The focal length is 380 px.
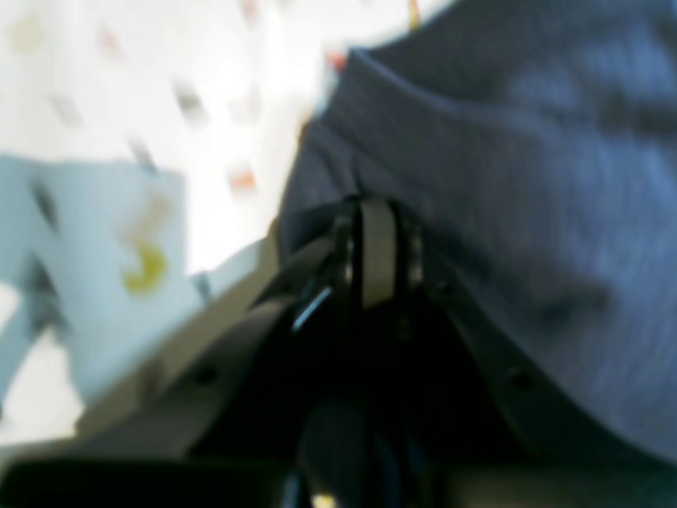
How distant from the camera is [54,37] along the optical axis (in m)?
0.103

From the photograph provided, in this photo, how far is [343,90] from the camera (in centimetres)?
12.1

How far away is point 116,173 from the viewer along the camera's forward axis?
103 mm

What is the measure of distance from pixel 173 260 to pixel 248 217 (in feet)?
0.074

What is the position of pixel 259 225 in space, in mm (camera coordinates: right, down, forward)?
(-22, -8, 111)

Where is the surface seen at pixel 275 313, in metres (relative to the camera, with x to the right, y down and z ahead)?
(-0.013, 0.012, 0.079)

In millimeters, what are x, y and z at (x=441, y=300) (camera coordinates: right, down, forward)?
(22, 10, 82)

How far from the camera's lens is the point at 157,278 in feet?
0.338

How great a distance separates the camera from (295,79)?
0.394 feet

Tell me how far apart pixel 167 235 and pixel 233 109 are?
40 millimetres

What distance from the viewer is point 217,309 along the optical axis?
0.106 metres

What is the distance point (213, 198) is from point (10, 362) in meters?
0.059

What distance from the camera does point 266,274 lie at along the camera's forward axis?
11.1cm

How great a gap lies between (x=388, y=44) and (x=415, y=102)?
0.024 meters

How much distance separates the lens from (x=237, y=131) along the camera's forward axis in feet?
0.371

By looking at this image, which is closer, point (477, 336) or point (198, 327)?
point (477, 336)

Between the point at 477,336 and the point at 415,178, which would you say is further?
the point at 415,178

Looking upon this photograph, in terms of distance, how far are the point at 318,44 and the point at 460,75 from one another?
0.163 feet

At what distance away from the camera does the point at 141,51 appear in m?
0.109

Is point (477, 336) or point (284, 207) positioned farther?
point (284, 207)

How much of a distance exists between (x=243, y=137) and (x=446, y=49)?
7.7cm
